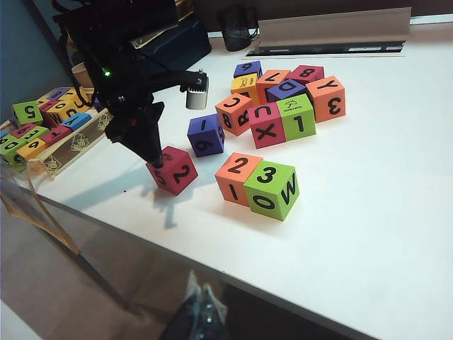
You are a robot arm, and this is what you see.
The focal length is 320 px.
How far ahead of the fingertips is the orange block near (238, 168), measured along the gripper's pointing direction? Tell me briefly.
The axial distance from the jaws to the orange block near (238, 168) is 0.308 m.

Are my finger tips less than 0.17 m off from the lime green block near (271, 187)?
no

State whether the orange block near (238, 168) appears left or right of the gripper. Tell me briefly.
With the gripper as reference, the orange block near (238, 168) sits to the right.

